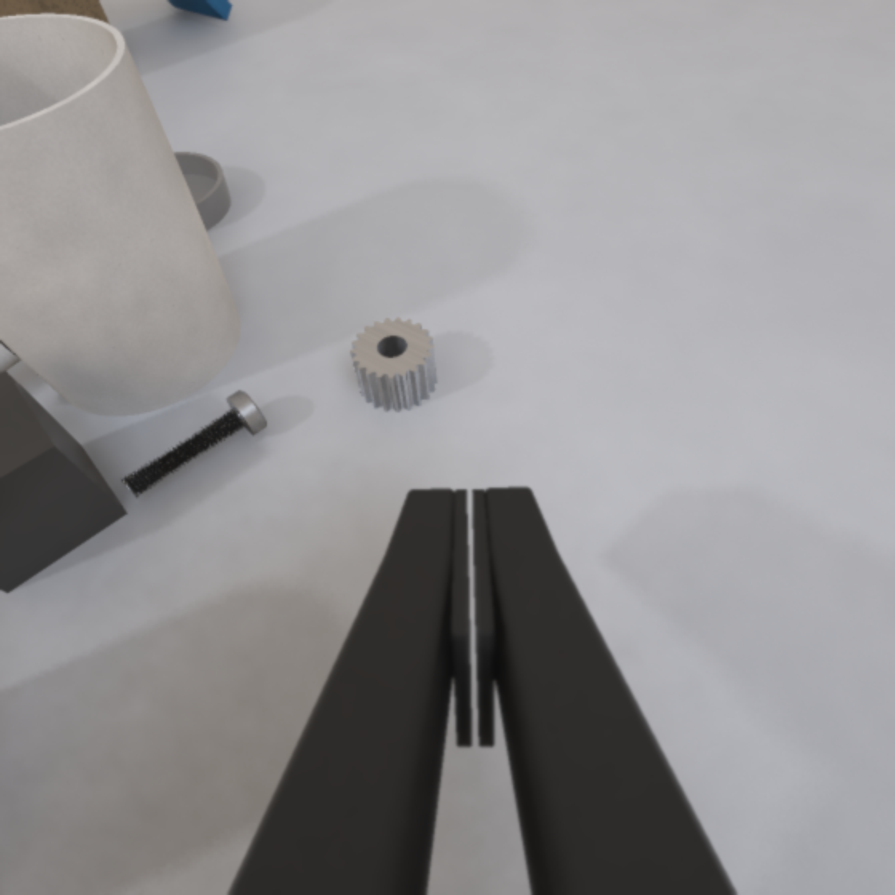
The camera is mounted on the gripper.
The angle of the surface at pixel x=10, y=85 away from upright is 0 degrees.
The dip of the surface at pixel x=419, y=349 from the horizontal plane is 2 degrees.
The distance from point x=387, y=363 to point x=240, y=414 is 0.051 m.
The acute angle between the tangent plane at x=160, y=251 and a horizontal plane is 88 degrees.
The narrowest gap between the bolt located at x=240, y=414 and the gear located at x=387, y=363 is 0.034 m.
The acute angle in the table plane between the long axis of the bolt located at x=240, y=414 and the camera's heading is 51 degrees.
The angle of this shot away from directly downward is 35 degrees.
